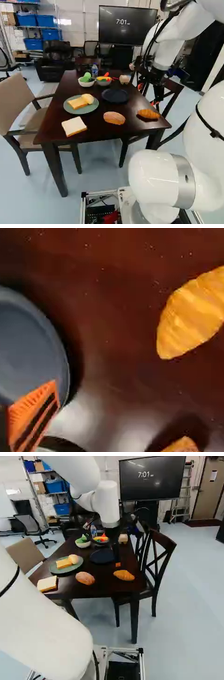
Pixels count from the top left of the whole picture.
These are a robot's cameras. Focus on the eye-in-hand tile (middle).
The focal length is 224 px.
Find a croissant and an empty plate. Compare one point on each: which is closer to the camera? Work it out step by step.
Croissant: at (201, 310), depth ≈ 24.2 cm
Empty plate: at (11, 342), depth ≈ 39.0 cm
Depths: 24.2 < 39.0
Closer: croissant
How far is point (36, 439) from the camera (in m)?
0.15
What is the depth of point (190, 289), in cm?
24.6
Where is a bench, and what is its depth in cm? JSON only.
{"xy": [100, 249], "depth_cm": 29.9}
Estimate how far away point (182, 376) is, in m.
0.32
